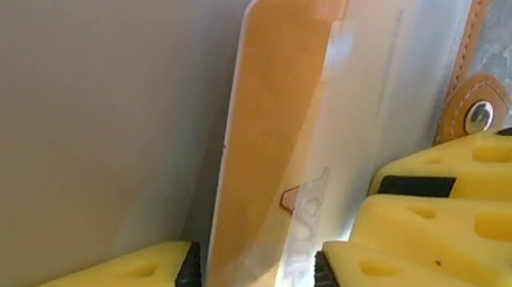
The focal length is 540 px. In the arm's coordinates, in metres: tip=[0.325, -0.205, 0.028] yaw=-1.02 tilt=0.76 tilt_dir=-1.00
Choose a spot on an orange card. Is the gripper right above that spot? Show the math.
Orange card: at (271, 148)
Where the gripper would land: (242, 254)
Gap right in the image ≈ 0.008 m
Gap up in the image ≈ 0.019 m
Image right, in the arm's axes = (cos(yaw), sin(yaw)) = (cos(-1.02), sin(-1.02)) = (0.523, -0.852)
Image up, in the arm's axes = (-sin(yaw), cos(yaw)) = (0.852, 0.523)
Move = gap right · image right + gap up · image up = 0.008 · (0.523, -0.852) + 0.019 · (0.852, 0.523) = (0.020, 0.003) m
New position = tip + move = (0.325, -0.205) + (0.020, 0.003) = (0.345, -0.202) m
Distance to move = √(0.020² + 0.003²) = 0.02022 m
Lined up (within 0.02 m)? 0.02022 ≥ 0.02, so no
